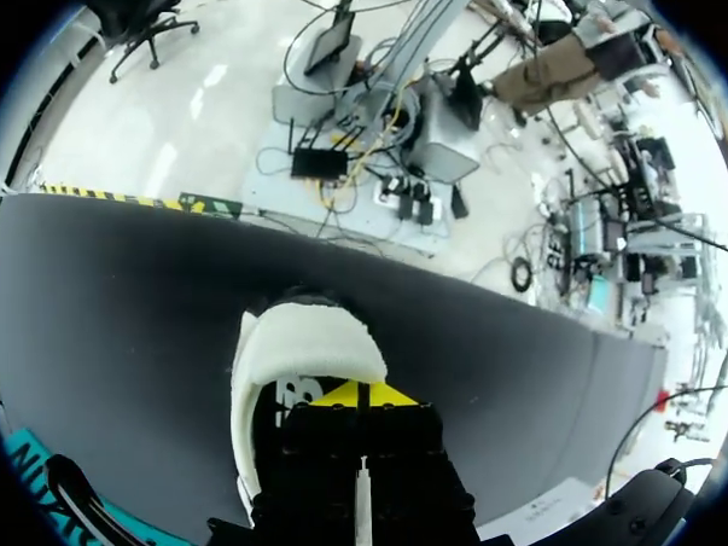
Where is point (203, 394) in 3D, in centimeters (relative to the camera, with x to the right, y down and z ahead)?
(-12.9, 9.5, 15.7)

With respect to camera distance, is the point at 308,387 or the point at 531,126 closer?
the point at 308,387

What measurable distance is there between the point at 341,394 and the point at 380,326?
0.110m

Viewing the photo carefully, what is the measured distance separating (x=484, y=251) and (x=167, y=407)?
1.293m

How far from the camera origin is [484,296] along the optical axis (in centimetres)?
23.3

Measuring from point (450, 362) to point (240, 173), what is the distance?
99.7 centimetres

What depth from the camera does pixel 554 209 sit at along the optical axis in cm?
136.0

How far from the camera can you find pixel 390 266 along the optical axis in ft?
0.681

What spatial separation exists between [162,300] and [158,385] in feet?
0.243

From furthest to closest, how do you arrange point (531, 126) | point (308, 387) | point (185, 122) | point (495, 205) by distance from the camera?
1. point (531, 126)
2. point (495, 205)
3. point (185, 122)
4. point (308, 387)

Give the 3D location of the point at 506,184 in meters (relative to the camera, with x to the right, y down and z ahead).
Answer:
(0.828, -0.526, 1.261)

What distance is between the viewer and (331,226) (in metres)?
0.864

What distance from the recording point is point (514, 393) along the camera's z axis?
24.1 cm

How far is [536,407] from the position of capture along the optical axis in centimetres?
25.4

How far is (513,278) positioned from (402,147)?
0.892 m

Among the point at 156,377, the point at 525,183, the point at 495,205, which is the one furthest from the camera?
the point at 525,183

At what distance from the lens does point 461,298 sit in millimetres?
224

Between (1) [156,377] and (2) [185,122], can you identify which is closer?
(1) [156,377]

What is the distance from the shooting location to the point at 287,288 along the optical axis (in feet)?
0.602

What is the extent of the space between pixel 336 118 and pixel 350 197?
0.977ft

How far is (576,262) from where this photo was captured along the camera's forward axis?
1.292 meters

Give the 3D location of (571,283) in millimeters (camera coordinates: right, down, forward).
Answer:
(1375, 53, 1279)
